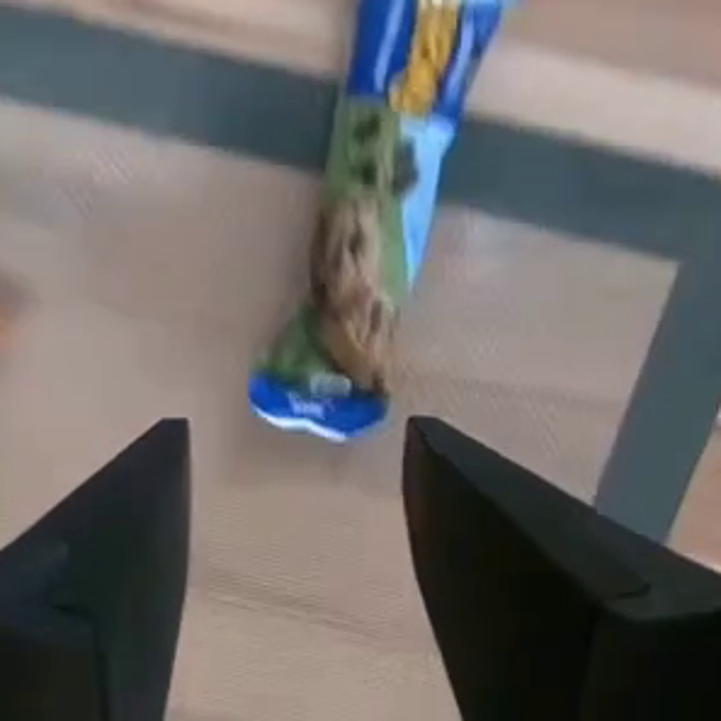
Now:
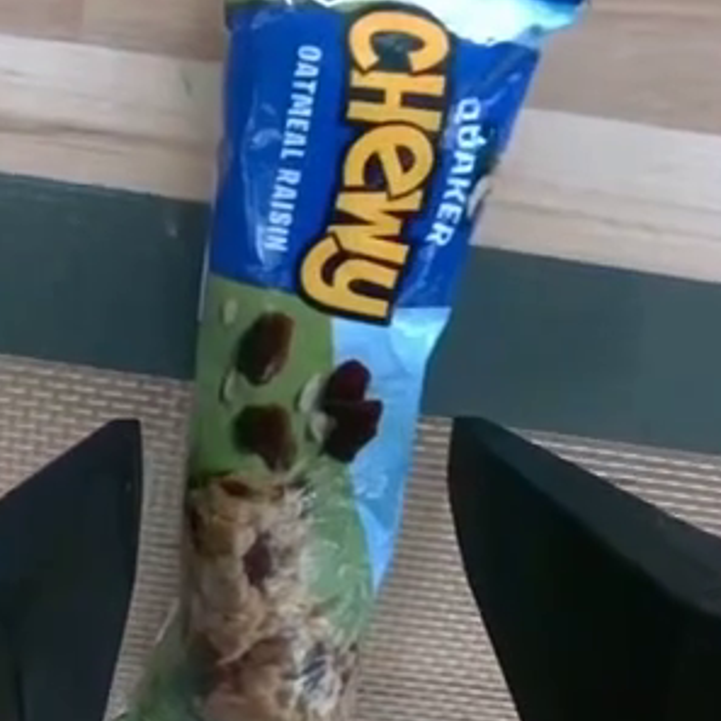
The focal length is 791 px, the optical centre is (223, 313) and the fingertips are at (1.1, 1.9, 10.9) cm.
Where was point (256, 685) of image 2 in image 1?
[346, 321]
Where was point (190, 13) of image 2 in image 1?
out of view
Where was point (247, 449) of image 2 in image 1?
[355, 178]
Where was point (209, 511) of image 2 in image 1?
[338, 216]
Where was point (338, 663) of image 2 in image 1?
[387, 321]
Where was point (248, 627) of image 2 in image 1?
[345, 278]
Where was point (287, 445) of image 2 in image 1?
[375, 179]
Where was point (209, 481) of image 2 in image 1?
[336, 198]
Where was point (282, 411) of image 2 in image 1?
[374, 161]
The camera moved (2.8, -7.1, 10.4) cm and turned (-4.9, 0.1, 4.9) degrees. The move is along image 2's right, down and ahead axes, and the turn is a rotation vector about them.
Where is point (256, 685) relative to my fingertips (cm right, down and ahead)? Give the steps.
Same point in image 1: (346, 321)
Lens distortion: small
With the camera's turn undone = (346, 321) rotated by (4.9, -0.1, -4.9) degrees = (342, 243)
Shift in y = 243 − 685 = -442 px
Pixels from centre = 243 − 313 = -70 px
Depth = (focal length × move down − pixels from centre × move ahead) / shift = (791 × (-7.1) − (-70) × 10.4) / (-442) = (-5616.1 − (-728)) / (-442) = -4888.1 / (-442) = 11.1 cm
Right of the camera = (x − centre x) × depth / focal length = (256 − 223) × 11.1 / 791 = 0.5 cm
Down from the camera = (y − centre y) × depth / focal length = (685 − 313) × 11.1 / 791 = 5.2 cm
Offset = (right, down, depth) − fingertips = (0.5, 5.2, 11.1) − (1.1, 1.9, 10.9) = (-0.6, 3.3, 0.2) cm
Would closing now pinch that exact spot? no
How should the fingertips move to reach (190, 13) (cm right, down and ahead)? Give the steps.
Same point in image 1: out of view, so can't triangulate
Depth ≈ 10.2 cm
Right of the camera = (x − centre x) × depth / focal length = (190 − 223) × 10.2 / 791 = -0.4 cm
Down from the camera = (y − centre y) × depth / focal length = (13 − 313) × 10.2 / 791 = -3.9 cm
Offset = (right, down, depth) − fingertips = (-0.4, -3.9, 10.2) − (1.1, 1.9, 10.9) = (-1.5, -5.8, -0.7) cm
Would closing now pinch that exact spot? no
